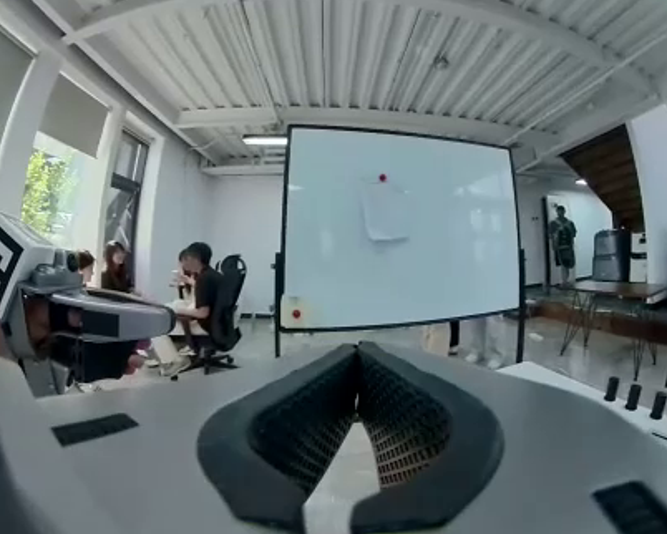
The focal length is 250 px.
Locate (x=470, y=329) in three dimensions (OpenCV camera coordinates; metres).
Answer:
(1.475, 0.729, 2.542)

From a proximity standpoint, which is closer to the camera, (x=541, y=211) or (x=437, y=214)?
(x=437, y=214)

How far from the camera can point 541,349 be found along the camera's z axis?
233.7 cm

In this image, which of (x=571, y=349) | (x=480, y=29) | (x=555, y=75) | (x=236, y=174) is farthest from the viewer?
(x=236, y=174)

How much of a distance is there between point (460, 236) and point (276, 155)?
357.9 centimetres

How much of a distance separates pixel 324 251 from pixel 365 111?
2.488m

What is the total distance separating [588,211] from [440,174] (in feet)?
18.867

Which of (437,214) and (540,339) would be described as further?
(540,339)

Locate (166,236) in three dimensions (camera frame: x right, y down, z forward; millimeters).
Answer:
(-2250, -338, 3090)

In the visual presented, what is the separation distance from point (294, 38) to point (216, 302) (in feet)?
7.560

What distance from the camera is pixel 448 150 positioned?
1.083 m

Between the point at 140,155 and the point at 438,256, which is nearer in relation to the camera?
the point at 438,256

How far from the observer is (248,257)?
4010mm

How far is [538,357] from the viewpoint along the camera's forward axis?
7.116 ft

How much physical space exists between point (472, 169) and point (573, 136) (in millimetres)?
3235

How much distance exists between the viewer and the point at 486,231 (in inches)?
44.17

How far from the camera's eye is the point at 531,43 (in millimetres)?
1232

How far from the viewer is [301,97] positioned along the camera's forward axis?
2.441 m

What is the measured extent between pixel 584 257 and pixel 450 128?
4325 millimetres

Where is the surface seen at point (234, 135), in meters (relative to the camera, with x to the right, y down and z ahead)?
(-1.488, -1.867, 3.239)

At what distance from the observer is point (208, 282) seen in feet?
6.636

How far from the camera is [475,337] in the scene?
243.0cm

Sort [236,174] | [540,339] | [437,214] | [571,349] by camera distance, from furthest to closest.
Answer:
[236,174]
[540,339]
[571,349]
[437,214]
